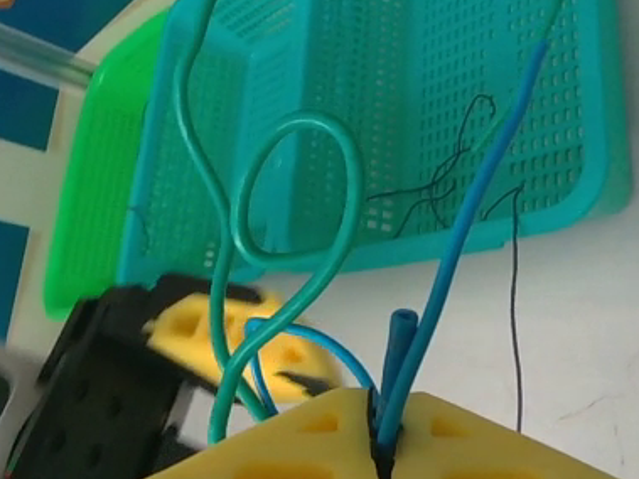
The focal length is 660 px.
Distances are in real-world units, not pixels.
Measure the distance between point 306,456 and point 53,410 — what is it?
0.17 m

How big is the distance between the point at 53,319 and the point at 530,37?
701 mm

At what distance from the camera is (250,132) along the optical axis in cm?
76.0

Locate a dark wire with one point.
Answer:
(424,196)

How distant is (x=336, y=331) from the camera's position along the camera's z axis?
0.58 metres

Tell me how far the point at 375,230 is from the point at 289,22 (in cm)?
31.7

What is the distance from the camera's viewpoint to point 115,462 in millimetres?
230

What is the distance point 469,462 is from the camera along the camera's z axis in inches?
2.83

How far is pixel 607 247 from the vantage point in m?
0.40

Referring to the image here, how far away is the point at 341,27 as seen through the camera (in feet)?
1.80

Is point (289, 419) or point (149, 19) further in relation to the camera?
point (149, 19)

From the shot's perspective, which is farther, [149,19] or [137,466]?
[149,19]

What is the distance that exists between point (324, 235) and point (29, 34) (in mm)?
628

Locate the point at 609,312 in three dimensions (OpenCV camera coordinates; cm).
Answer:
(17.6, 4.5, 39.3)

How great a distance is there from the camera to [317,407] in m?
0.09

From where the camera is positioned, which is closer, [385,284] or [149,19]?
[385,284]

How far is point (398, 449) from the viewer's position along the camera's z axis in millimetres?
75

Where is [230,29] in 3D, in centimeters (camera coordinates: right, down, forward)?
(-10.4, -24.6, 77.1)
